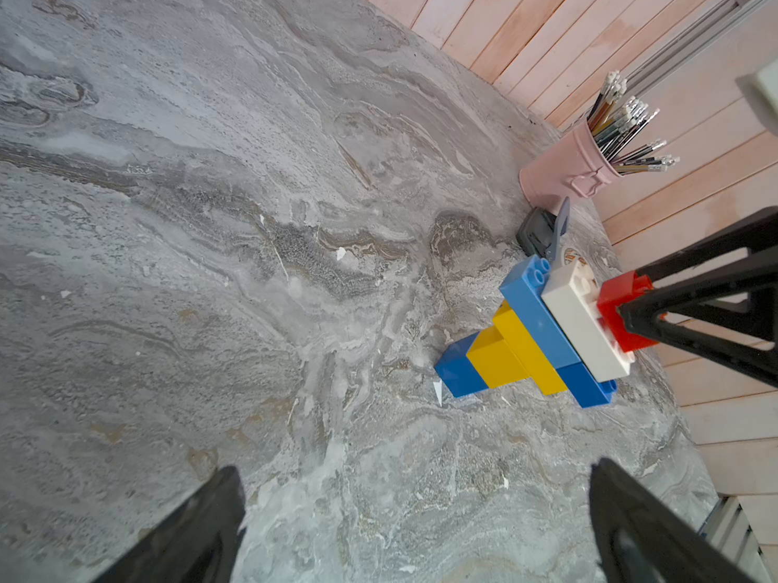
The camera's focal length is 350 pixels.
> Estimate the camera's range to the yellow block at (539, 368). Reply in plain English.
It's roughly 0.230 meters from the lens.
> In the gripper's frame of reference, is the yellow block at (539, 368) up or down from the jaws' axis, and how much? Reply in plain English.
You'd move 0.066 meters down.
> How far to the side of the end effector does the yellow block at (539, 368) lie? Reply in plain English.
Close to 0.080 meters right.
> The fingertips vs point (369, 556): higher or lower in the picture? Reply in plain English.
In the picture, the fingertips appear higher than point (369, 556).
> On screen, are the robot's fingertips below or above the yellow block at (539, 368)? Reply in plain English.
The robot's fingertips appear below the yellow block at (539, 368) in the picture.
